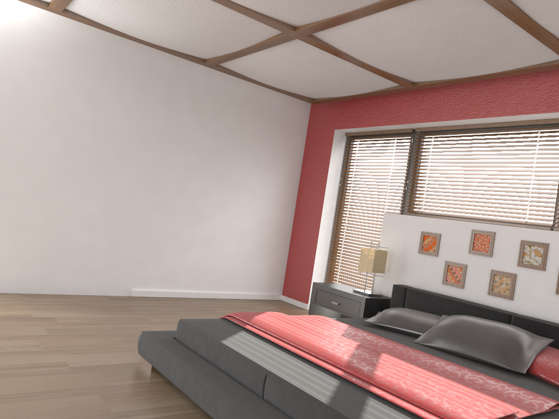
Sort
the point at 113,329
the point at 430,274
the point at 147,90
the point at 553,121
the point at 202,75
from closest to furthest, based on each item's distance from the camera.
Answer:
the point at 113,329
the point at 553,121
the point at 430,274
the point at 147,90
the point at 202,75

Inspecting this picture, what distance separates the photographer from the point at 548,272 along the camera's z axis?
11.3ft

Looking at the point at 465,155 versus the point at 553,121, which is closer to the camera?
the point at 553,121

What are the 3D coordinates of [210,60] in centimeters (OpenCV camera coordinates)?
(-65, -141, 456)

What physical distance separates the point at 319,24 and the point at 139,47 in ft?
6.93

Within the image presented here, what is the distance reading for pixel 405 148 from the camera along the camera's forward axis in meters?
5.05

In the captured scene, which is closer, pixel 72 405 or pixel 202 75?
pixel 72 405

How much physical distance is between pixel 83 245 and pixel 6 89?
148cm

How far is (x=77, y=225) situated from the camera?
4460mm

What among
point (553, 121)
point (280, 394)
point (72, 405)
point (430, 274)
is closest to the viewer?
point (280, 394)

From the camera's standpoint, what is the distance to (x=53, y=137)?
4279 millimetres

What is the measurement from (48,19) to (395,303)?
12.8ft

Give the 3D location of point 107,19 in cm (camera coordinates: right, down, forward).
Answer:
(-138, -152, 387)

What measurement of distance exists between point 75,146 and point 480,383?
3765 millimetres

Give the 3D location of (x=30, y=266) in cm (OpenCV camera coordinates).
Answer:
(-218, 50, 425)

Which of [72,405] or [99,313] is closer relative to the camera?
[72,405]

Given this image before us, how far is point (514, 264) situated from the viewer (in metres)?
3.66

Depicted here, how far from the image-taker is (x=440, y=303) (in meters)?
3.90

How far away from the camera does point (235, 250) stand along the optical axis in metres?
5.51

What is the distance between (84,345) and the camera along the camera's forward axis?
3.10m

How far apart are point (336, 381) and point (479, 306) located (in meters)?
1.92

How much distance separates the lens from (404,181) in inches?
196

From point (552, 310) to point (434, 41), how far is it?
204 centimetres
